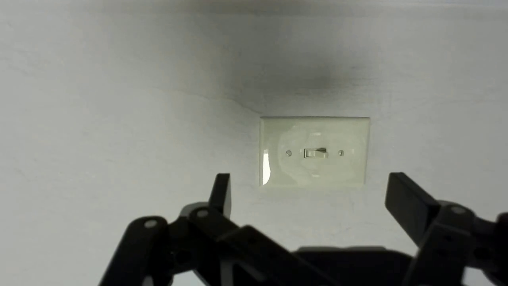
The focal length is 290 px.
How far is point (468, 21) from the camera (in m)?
0.317
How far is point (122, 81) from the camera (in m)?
0.300
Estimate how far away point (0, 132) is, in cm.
30.1
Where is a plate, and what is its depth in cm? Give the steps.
Location: (333, 171)
Opposite edges: (259, 152), (367, 152)
Span in pixels = 367 - 259 = 108 px
True span ≈ 12.3 cm
Depth = focal length * true span / span in pixels = 290 * 12.3 / 108 = 33.0 cm
